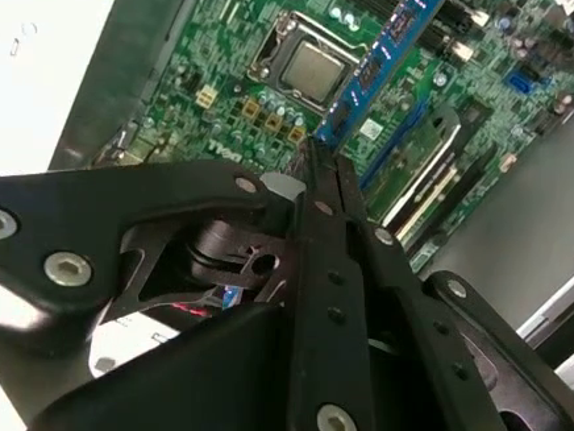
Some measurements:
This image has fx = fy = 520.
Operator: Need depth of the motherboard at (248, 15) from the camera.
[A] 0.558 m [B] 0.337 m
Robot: [B]
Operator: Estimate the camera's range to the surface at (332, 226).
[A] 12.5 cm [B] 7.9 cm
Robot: [A]
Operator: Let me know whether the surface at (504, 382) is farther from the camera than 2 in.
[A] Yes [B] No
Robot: [A]
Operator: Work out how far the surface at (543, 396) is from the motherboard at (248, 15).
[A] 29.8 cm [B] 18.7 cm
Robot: [A]
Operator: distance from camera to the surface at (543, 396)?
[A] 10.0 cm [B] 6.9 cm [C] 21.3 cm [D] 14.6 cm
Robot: [A]
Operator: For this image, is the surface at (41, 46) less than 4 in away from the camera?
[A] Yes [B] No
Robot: [B]
